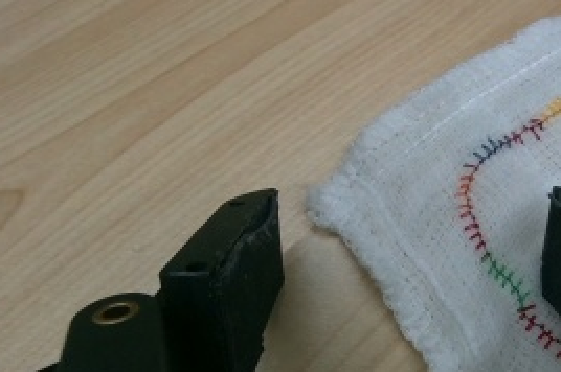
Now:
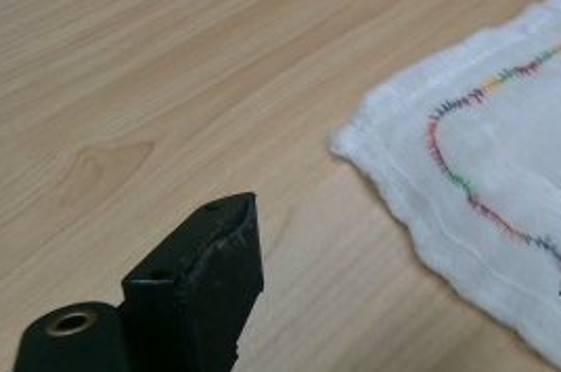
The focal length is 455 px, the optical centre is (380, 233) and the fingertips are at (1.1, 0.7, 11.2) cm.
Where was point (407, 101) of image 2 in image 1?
[428, 137]
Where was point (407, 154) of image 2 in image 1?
[428, 230]
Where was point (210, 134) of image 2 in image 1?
[117, 180]
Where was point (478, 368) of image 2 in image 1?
out of view
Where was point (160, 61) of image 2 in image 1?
[49, 52]
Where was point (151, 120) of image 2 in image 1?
[24, 151]
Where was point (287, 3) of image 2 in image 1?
out of view
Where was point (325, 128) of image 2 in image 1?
[292, 176]
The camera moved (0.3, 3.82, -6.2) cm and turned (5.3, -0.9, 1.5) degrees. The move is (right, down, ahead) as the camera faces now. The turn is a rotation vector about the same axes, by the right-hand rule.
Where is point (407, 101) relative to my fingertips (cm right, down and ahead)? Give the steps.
Same point in image 1: (428, 137)
Lens distortion: small
Without the rotation = (428, 137) rotated by (-5.3, 0.9, -1.5) degrees = (433, 179)
Parallax in y = 179 − 101 = 78 px
Pixels from centre = 179 − 233 = -54 px
Depth = (focal length × move down − pixels from centre × move ahead) / parallax = (455 × 3.82 − (-54) × (-6.2)) / 78 = (1738.1 − 334.8) / 78 = 1403.3 / 78 = 18.0 cm
Right of the camera = (x − centre x) × depth / focal length = (407 − 380) × 18.0 / 455 = 1.1 cm
Down from the camera = (y − centre y) × depth / focal length = (101 − 233) × 18.0 / 455 = -5.2 cm
From the fingertips = (right, down, depth) − fingertips = (1.1, -5.2, 18.0) − (1.1, 0.7, 11.2) = (0.0, -5.9, 6.8) cm
If I closed now, would that point be between the fingertips? no
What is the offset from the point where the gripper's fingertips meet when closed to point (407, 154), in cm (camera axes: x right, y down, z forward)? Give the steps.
Same point in image 1: (428, 230)
Lens distortion: small
Without the rotation = (428, 230) rotated by (-5.3, 0.9, -1.5) degrees = (436, 271)
Parallax in y = 271 − 154 = 117 px
Pixels from centre = 271 − 233 = 38 px
Depth = (focal length × move down − pixels from centre × move ahead) / parallax = (455 × 3.82 − 38 × (-6.2)) / 117 = (1738.1 − (-235.6)) / 117 = 1973.7 / 117 = 16.9 cm
Right of the camera = (x − centre x) × depth / focal length = (407 − 380) × 16.9 / 455 = 1.0 cm
Down from the camera = (y − centre y) × depth / focal length = (154 − 233) × 16.9 / 455 = -2.9 cm
From the fingertips = (right, down, depth) − fingertips = (1.0, -2.9, 16.9) − (1.1, 0.7, 11.2) = (-0.1, -3.6, 5.7) cm
If I closed now, would that point be between the fingertips? no
